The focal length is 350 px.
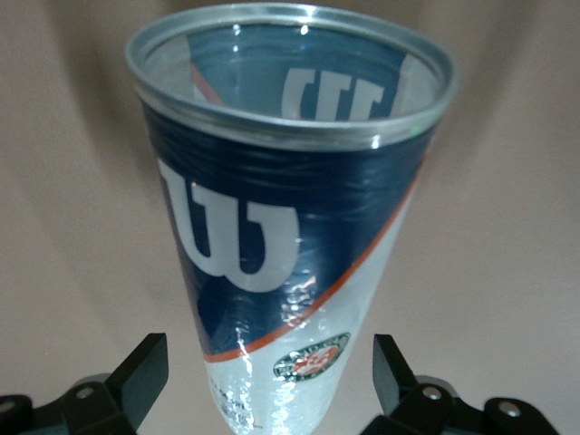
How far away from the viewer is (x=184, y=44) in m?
0.10

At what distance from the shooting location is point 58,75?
122mm

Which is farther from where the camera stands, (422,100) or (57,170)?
(57,170)

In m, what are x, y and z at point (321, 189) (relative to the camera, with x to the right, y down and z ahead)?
(0.005, -0.006, 0.065)

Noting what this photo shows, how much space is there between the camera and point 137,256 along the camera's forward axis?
187 millimetres

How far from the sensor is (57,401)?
0.11 metres

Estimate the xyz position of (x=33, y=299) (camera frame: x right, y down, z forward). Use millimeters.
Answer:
(-156, 47, 210)

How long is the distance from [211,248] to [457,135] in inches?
4.48

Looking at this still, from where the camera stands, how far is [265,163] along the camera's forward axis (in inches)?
2.39

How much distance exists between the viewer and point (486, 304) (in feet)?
0.75

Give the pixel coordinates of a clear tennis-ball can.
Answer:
(272,207)

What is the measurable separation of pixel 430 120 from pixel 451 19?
1.28 inches

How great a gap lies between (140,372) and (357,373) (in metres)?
0.22

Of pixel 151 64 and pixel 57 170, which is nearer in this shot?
pixel 151 64

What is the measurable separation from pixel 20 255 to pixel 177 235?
0.482 feet

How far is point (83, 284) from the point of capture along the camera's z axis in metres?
0.20

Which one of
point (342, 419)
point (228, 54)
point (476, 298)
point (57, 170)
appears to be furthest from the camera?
point (342, 419)

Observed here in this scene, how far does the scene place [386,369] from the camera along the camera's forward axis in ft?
0.42
